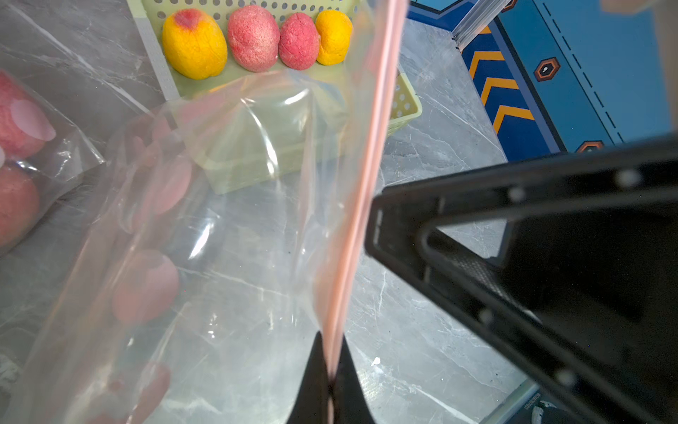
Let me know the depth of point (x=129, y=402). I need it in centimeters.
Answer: 19.2cm
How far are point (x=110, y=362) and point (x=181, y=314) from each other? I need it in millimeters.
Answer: 55mm
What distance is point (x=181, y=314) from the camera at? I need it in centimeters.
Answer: 22.2cm
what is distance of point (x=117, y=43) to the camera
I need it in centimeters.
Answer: 27.0cm
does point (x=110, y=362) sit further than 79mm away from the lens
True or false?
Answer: True
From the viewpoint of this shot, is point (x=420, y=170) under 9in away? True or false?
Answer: False
